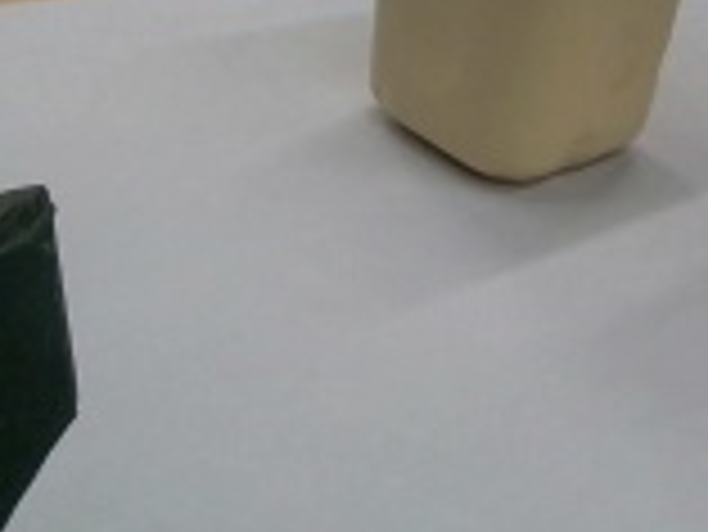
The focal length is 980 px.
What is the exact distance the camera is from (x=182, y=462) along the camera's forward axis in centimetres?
22.1

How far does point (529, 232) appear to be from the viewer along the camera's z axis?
1.009ft

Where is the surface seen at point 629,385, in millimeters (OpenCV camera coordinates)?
(72, 31, 250)

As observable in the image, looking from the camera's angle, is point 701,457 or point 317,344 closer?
point 701,457

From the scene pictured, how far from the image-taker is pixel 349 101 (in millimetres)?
374

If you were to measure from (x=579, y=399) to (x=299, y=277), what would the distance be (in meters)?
0.086

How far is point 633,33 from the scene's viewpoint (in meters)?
0.310

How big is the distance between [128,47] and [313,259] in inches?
6.37

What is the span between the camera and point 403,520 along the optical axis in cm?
21.1

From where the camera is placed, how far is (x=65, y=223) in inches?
11.54

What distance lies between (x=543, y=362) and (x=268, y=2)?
26.2 cm

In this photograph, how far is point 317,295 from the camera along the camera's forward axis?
27.3cm

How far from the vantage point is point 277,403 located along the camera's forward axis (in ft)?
0.781

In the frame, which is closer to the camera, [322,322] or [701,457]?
[701,457]

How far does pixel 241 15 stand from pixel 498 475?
27.9cm

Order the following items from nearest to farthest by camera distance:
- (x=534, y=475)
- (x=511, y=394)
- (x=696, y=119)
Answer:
(x=534, y=475) < (x=511, y=394) < (x=696, y=119)

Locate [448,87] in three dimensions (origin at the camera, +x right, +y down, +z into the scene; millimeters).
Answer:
(32, -58, 316)

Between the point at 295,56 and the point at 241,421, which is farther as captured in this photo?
the point at 295,56

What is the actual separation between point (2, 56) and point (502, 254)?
21.3 cm

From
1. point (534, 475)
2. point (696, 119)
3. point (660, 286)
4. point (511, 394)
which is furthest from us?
point (696, 119)

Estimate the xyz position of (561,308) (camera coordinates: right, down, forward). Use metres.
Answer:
(0.060, 0.012, 0.276)

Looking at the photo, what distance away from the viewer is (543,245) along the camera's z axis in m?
0.302

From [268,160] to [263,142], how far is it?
12 millimetres
